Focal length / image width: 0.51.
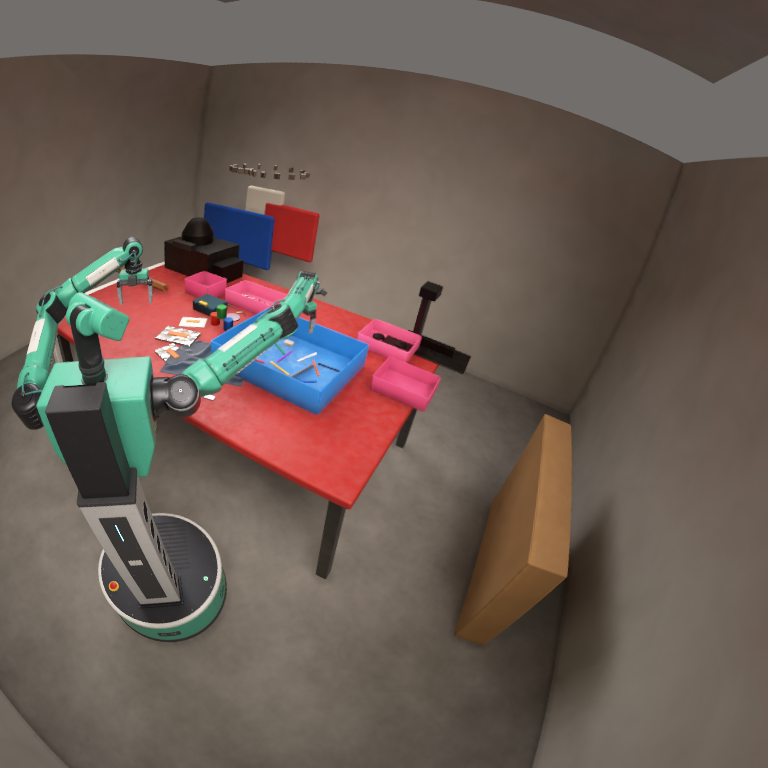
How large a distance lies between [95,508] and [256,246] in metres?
3.228

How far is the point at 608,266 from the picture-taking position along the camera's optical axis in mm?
2783

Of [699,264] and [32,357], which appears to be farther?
[699,264]

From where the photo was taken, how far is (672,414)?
1.608 m

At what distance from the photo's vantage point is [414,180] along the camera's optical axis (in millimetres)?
3065

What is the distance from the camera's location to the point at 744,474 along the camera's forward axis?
3.024 feet

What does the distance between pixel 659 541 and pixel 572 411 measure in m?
2.345

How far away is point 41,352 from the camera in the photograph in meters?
0.894

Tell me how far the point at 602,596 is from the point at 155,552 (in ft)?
6.304

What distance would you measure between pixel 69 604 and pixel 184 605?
725mm

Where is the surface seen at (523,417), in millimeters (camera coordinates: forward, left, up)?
(3343, -1239, -298)

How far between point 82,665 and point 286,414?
1544mm

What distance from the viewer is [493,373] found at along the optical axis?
12.010 ft

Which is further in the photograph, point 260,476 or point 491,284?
point 491,284

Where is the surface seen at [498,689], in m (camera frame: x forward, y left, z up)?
(1.432, -0.548, -1.461)

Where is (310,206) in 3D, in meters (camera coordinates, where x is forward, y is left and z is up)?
(3.528, 0.716, 1.729)

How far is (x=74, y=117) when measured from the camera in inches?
80.96

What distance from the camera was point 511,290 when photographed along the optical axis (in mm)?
3221

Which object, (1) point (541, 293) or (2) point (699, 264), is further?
(1) point (541, 293)

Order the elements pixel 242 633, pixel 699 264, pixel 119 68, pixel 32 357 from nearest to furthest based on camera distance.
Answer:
pixel 32 357 → pixel 242 633 → pixel 699 264 → pixel 119 68

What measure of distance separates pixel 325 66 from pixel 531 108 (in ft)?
6.174

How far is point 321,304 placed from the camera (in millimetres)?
2488

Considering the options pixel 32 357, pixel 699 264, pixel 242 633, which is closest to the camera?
pixel 32 357
